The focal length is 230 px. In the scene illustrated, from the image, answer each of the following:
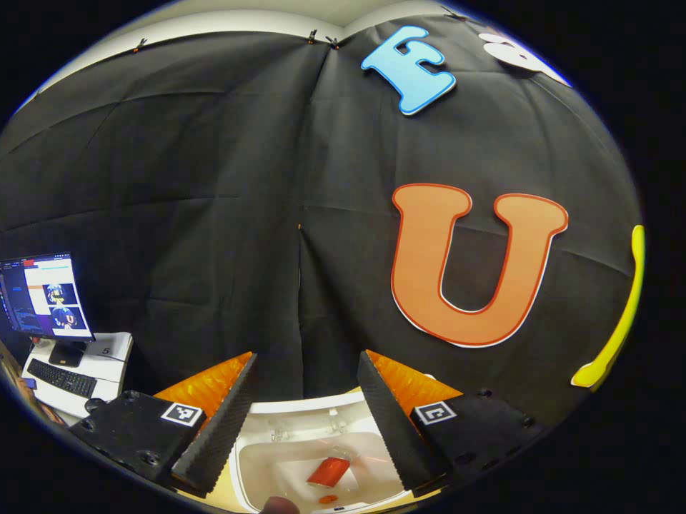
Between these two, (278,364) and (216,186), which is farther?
(278,364)

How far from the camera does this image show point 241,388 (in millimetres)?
89

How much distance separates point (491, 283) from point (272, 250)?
51.3 centimetres

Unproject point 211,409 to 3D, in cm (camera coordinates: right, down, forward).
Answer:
(-5.3, 7.4, 6.4)

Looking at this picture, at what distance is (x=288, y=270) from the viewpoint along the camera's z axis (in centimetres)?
61.5

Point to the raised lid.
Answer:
(301,417)

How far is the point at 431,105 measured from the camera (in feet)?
1.09

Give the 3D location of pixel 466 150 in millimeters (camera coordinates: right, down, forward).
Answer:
(216, -203, 309)

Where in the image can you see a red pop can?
(328, 471)

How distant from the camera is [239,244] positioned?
554 mm

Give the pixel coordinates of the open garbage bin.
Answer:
[287, 464]

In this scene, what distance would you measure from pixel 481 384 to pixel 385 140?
0.57 metres

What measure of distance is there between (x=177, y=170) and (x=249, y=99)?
29.8cm

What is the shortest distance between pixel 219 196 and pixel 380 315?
1.659 feet

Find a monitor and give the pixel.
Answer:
[44, 296]

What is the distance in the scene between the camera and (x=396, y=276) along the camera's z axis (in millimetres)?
428

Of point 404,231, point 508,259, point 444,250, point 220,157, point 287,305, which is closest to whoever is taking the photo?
point 508,259

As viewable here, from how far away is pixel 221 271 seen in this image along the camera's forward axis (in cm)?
55.9

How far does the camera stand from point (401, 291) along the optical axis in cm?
41.9

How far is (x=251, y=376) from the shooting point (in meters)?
0.11

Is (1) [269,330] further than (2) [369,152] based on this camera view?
Yes
